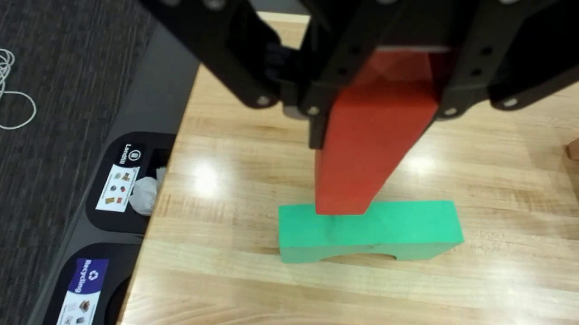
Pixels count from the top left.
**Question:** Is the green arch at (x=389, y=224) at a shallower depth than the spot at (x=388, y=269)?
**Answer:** Yes.

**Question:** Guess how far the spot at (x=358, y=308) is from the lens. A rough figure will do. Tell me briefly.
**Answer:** The depth of the spot at (x=358, y=308) is 0.27 meters.

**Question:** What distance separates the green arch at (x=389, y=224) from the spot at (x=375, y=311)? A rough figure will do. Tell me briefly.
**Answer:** The distance separating the green arch at (x=389, y=224) and the spot at (x=375, y=311) is roughly 0.08 meters.

